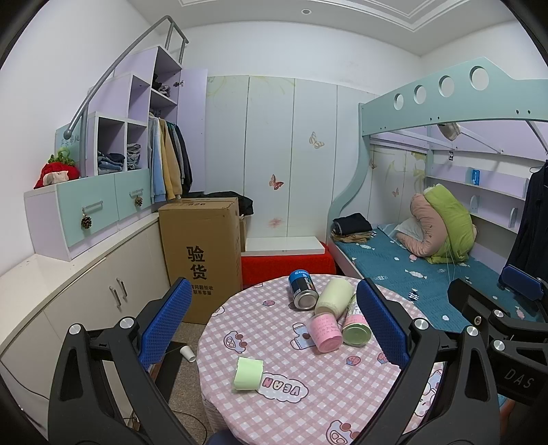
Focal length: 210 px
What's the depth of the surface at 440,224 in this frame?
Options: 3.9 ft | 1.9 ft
3.9 ft
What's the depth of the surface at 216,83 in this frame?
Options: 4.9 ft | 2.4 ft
4.9 ft
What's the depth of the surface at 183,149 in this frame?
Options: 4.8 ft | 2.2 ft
4.8 ft
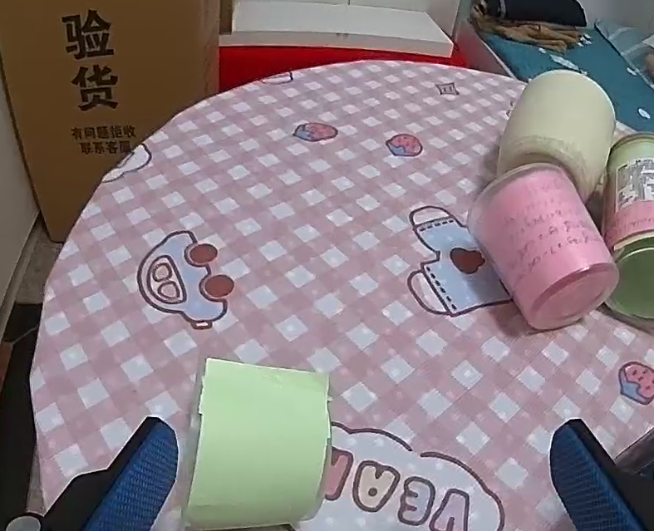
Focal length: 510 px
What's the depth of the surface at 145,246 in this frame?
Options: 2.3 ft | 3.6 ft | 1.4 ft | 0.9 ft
0.9 ft
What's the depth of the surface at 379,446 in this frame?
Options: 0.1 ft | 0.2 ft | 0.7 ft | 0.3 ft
0.7 ft
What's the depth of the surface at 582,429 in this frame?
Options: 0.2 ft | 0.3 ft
0.3 ft
